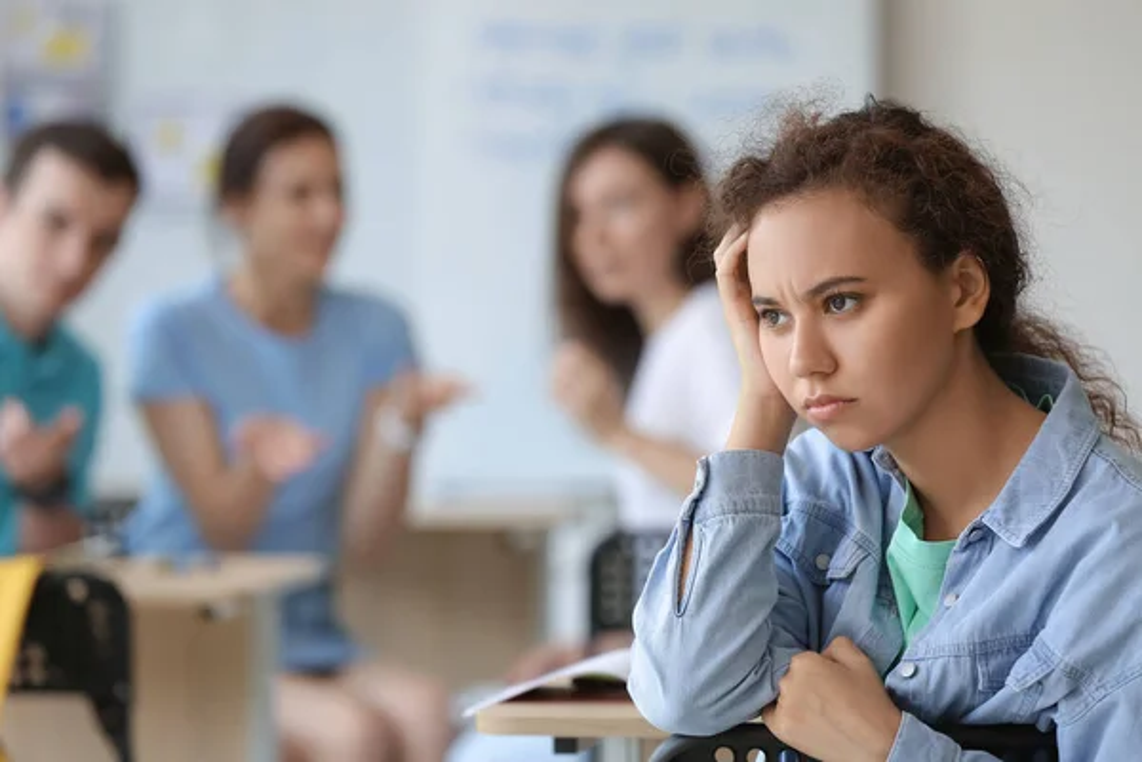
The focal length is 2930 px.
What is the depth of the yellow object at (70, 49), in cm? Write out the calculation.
Edge pixels: (43, 47), (92, 47)
True size: about 14.6 cm
Size in the image = 92 - 43 = 49 px
Depth = focal length * true size / size in the image = 2930 * 14.6 / 49 = 873.0 cm
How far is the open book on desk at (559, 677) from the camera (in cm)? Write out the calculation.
Edge pixels: (463, 712), (629, 672)
True size: about 18.0 cm
Size in the image = sqrt((629 - 463)^2 + (712 - 672)^2) = 171 px
Depth = focal length * true size / size in the image = 2930 * 18.0 / 171 = 308.4 cm
